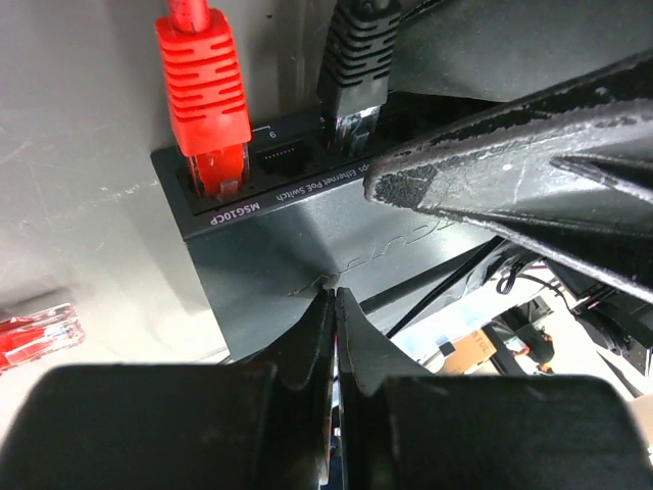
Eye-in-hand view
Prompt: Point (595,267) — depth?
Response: 82 mm

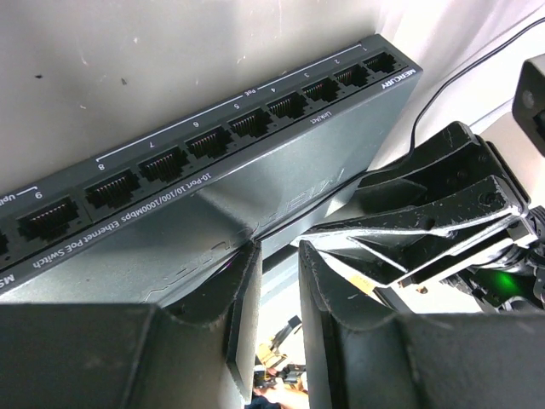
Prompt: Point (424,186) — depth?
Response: 222 mm

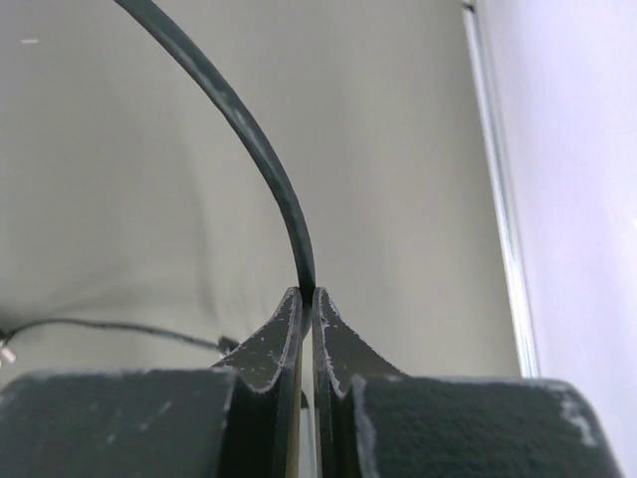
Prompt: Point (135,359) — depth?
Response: 336 mm

